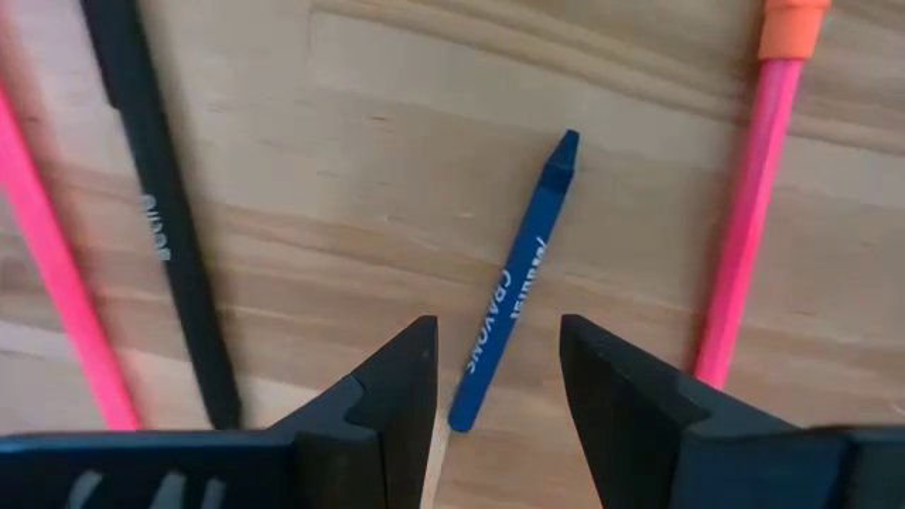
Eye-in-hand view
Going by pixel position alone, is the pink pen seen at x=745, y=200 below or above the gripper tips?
In the photo, the pink pen seen at x=745, y=200 is above the gripper tips.
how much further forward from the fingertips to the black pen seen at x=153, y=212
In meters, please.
The black pen seen at x=153, y=212: 0.021 meters.
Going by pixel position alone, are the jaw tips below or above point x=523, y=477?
In the picture, the jaw tips are above point x=523, y=477.
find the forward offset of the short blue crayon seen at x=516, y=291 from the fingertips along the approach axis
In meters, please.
Something like 0.016 meters.
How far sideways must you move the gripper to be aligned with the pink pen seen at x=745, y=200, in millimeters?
Should be 60 millimeters to the right.
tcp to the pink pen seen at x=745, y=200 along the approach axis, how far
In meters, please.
Around 0.015 meters forward.
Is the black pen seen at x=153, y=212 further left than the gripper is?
yes
